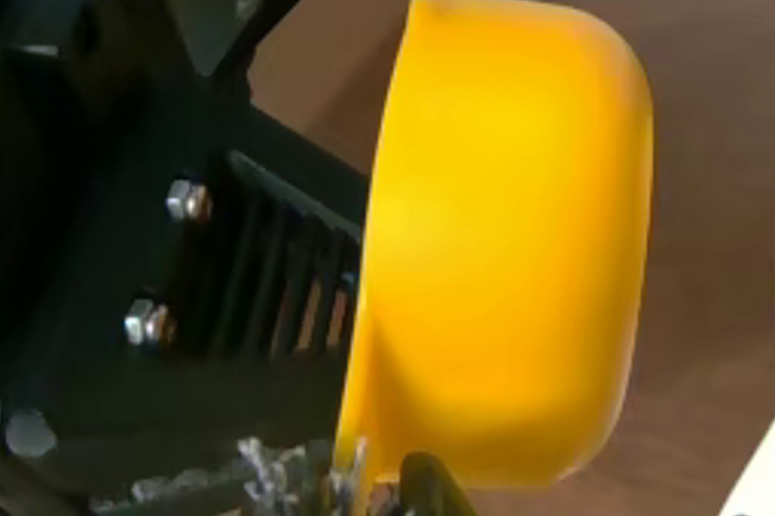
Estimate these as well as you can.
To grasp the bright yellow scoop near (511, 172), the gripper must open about 3.1cm.
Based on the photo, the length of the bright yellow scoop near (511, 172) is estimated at 5.6cm.
